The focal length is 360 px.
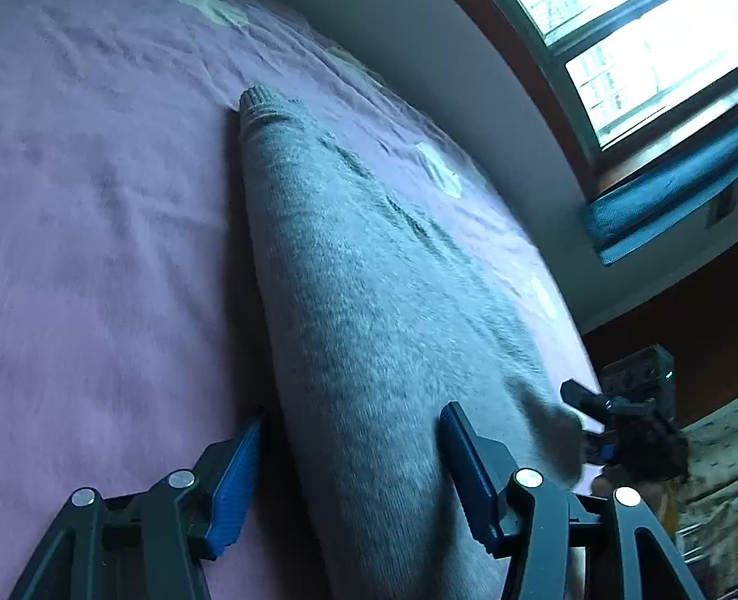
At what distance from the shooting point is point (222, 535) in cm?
6.2

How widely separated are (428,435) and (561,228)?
1.269 meters

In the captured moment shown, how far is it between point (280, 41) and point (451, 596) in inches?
16.55

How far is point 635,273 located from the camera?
1443 millimetres

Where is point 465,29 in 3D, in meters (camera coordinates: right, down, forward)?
(0.200, -0.556, 0.565)

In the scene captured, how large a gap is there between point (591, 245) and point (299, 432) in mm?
1498

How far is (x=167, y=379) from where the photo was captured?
9.5cm

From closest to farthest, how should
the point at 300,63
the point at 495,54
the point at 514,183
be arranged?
1. the point at 300,63
2. the point at 495,54
3. the point at 514,183

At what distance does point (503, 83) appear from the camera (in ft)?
2.241

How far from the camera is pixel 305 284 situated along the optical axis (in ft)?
0.370

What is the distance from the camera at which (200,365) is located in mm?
106

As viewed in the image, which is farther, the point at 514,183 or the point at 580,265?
the point at 580,265

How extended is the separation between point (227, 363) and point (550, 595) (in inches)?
4.40

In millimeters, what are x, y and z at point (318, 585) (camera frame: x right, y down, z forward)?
(-16, 91, 88)

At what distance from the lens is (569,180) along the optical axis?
967 millimetres

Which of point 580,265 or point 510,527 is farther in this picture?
point 580,265

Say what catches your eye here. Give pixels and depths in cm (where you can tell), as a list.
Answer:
- grey knit garment (358,318): 11.0 cm
- window (646,35)
- pink bed sheet (70,272)
- blue cushion (692,179)

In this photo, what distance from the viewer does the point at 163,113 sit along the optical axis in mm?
146
